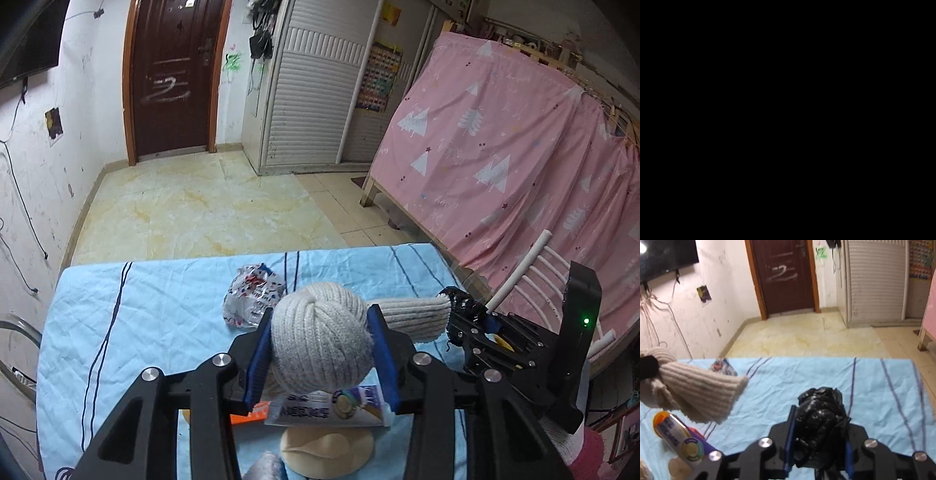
Question: In terms of distance from the camera, does the pale blue striped cloth seen at (814, 378) exceed the crumpled black plastic bag seen at (820, 416)? True or false?
Answer: true

Question: camera to the spot at (841, 297) distance pls
Answer in millimeters. No need to be exact.
Answer: 1879

Question: Along the viewing direction, how far away is the spot at (866, 320) in millimeters? No need to be exact.
Answer: 1804

Question: In this image, which is closer: the spot at (844, 386) or the spot at (843, 349)?
Answer: spot at (844, 386)

Question: Given the spot at (897, 402) and the spot at (776, 288), return the one farther from the camera.
Answer: spot at (776, 288)

